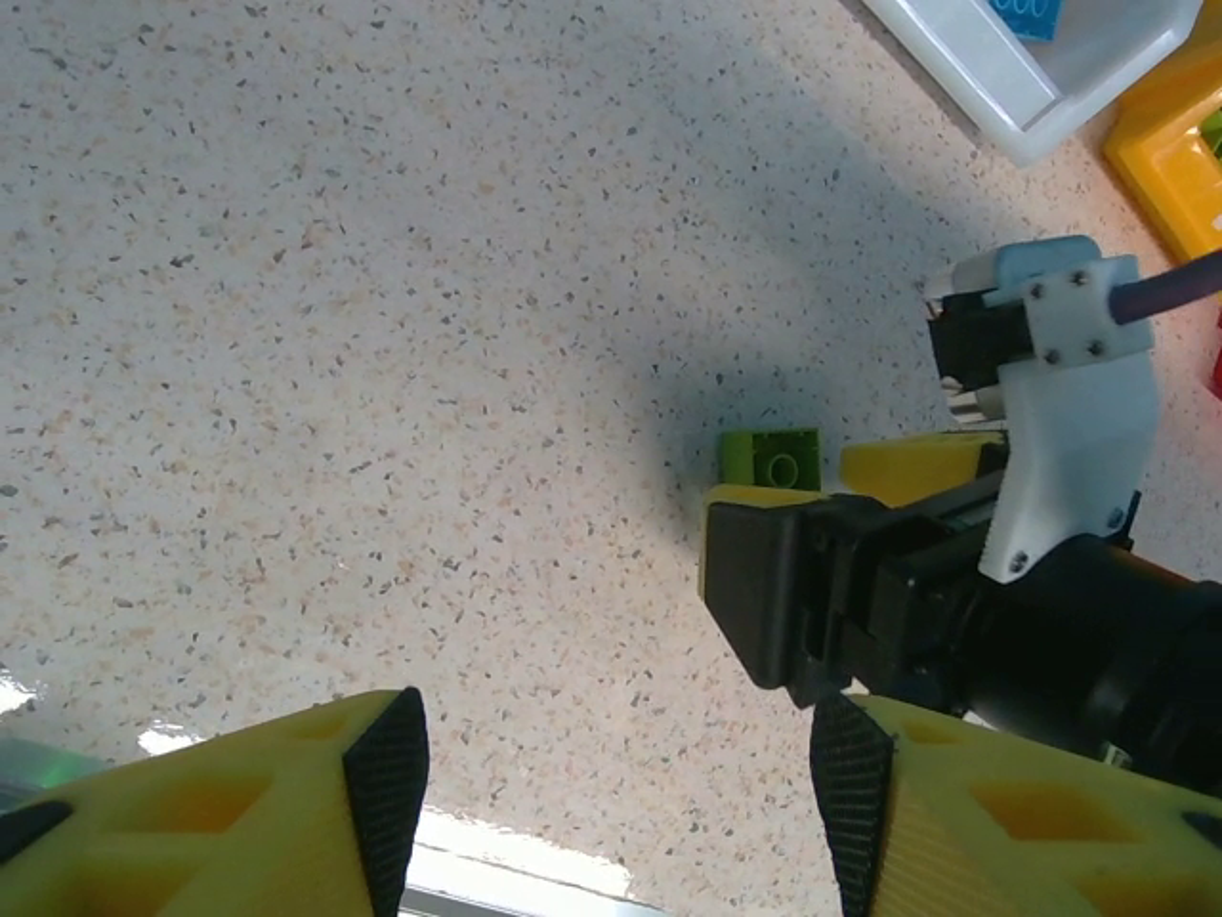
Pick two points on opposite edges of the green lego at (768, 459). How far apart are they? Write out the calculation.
Physical size ≈ 3.6 cm
Edges: (720, 459), (818, 459)
Size in pixels = 818 − 720 = 98 px
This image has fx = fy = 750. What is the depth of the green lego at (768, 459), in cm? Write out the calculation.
Depth = focal length × physical size ÷ size in pixels = 750 × 3.6 ÷ 98 = 27.6 cm
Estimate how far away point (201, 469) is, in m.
0.215
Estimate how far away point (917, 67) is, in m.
0.329
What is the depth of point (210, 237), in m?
0.216
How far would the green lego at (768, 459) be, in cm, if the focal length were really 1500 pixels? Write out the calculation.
Depth = focal length × physical size ÷ size in pixels = 1500 × 3.6 ÷ 98 = 55.1 cm
